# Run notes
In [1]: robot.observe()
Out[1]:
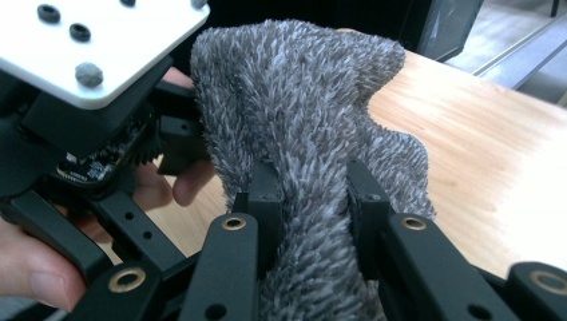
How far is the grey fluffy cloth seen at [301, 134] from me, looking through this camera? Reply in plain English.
Its depth is about 86 millimeters.
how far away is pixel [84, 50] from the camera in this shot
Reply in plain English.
It's 68 millimeters away.
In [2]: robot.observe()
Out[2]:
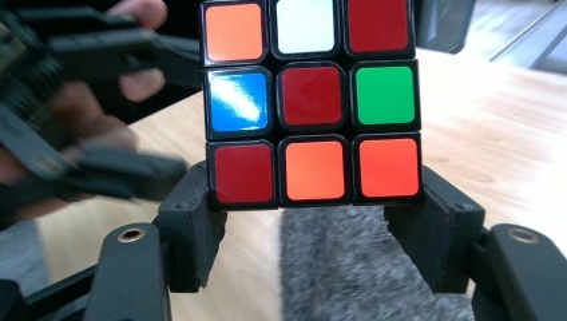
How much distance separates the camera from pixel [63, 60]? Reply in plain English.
Around 139 millimeters.
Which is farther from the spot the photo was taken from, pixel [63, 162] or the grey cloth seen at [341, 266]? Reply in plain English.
It would be the grey cloth seen at [341, 266].
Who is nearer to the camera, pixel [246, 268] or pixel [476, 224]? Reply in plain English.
I'd say pixel [476, 224].
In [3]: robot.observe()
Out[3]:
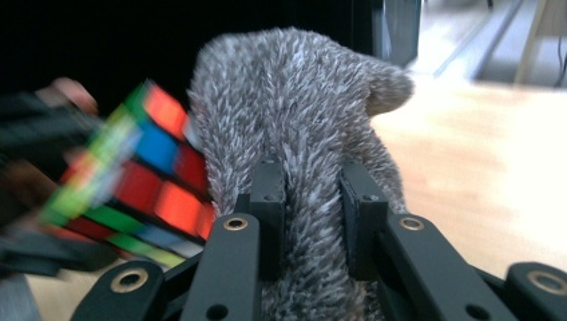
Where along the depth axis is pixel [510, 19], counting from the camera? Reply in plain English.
Pixel [510, 19] sits about 2174 millimeters away.
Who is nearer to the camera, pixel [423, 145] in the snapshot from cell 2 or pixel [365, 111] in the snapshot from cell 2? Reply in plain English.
Pixel [365, 111] in the snapshot from cell 2 is closest.
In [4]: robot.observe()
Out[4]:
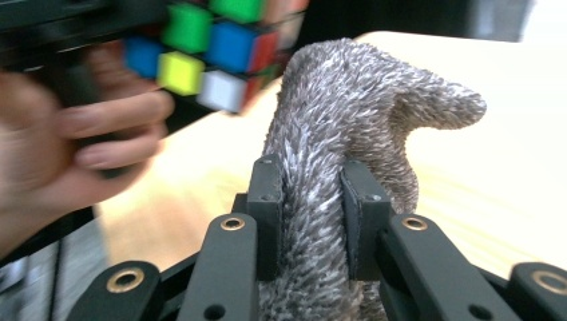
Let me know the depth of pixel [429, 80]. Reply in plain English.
It's 106 millimeters away.
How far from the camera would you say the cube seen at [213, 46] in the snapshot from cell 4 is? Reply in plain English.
107 millimeters or so.
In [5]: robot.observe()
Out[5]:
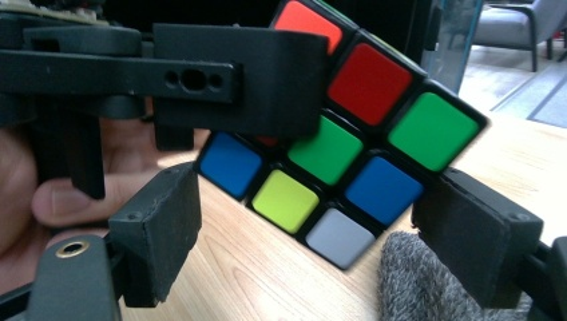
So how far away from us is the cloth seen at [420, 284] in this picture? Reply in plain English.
I'd estimate 188 millimeters.
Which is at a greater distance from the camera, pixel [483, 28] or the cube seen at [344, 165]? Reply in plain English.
I think pixel [483, 28].
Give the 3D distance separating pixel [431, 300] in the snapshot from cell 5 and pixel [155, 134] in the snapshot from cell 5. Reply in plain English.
Approximately 182 millimeters.
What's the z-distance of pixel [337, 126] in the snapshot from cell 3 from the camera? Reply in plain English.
101 millimeters.
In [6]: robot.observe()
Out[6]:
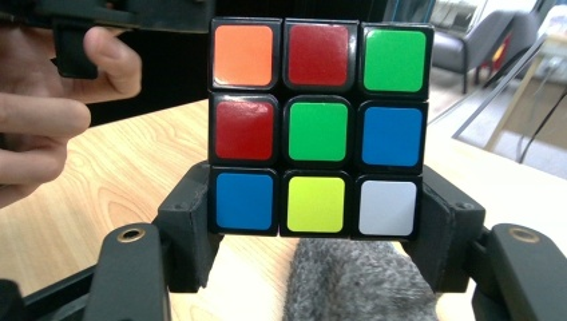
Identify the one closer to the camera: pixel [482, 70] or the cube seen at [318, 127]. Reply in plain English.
The cube seen at [318, 127], I think.
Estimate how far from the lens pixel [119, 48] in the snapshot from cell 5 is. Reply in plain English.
53 millimeters from the camera.
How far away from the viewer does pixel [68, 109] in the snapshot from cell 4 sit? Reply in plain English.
Somewhere near 157 millimeters.
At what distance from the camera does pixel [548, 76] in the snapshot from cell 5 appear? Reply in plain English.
The depth is 2282 millimeters.
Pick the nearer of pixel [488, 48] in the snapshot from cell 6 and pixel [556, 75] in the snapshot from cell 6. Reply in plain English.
pixel [556, 75] in the snapshot from cell 6
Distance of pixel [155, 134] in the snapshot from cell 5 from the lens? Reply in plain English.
Estimated at 133 millimeters.
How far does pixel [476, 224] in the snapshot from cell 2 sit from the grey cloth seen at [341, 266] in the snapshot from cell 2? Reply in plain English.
That's roughly 117 millimeters.
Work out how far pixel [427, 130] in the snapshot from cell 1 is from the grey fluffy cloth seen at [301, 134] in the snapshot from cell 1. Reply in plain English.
Just about 342 millimeters.
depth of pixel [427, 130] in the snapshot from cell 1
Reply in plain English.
Maybe 375 millimeters.
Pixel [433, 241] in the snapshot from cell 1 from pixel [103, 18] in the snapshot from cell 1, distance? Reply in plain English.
Around 98 millimeters, point to point.
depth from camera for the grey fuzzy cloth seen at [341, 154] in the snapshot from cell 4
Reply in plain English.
It's 93 millimeters away.
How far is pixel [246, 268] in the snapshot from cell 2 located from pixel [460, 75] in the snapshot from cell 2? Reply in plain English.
About 398 millimeters, straight-line.
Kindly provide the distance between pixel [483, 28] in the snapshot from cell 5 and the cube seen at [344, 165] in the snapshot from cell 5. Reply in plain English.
Straight line: 3192 millimeters.
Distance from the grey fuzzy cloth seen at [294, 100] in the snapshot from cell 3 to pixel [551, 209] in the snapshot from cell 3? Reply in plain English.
Around 293 millimeters.
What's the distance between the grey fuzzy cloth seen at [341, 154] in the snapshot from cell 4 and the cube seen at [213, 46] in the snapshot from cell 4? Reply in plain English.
About 61 millimeters, straight-line.
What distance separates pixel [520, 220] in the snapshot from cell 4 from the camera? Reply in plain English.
The depth is 214 millimeters.
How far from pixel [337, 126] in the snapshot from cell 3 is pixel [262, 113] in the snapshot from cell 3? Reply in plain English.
About 29 millimeters, straight-line.
